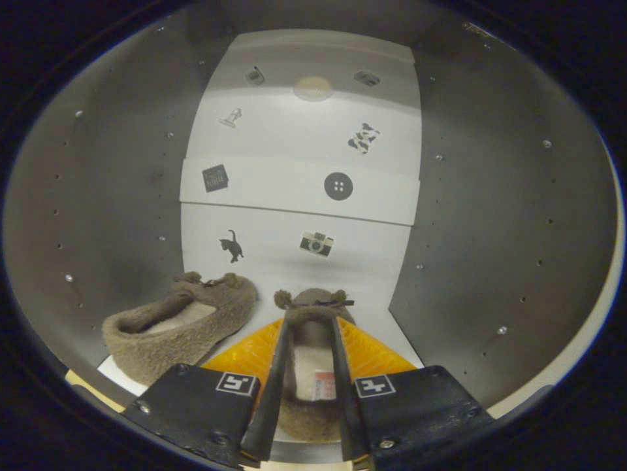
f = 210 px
Which is farther out, the spot at (440,222) or the spot at (290,208)?
Answer: the spot at (290,208)
is the spot at (392,339) nearer to camera compared to the spot at (479,325)
Yes or no?
Answer: no
how about the spot at (260,161), is it farther than 50 centimetres from the camera
Yes or no?
Answer: no
I'm wondering how far the spot at (440,222) is from the white back wall at (292,131).
Answer: 22.8 centimetres
